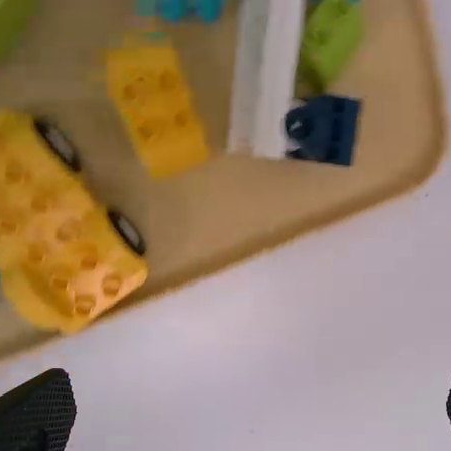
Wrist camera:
Question: If I push the yellow curved block located at (x=6, y=202) from its left side, will it move away from the centre or toward the centre of the photo?
Answer: toward the centre

Question: In standard image coordinates, is the x value of the yellow curved block located at (x=6, y=202) less than half the image width?
Answer: yes

Question: Suppose a robot drags the blue block located at (x=323, y=126) a little to the right. Relative to the image, is that toward the centre or away from the centre?
Answer: away from the centre

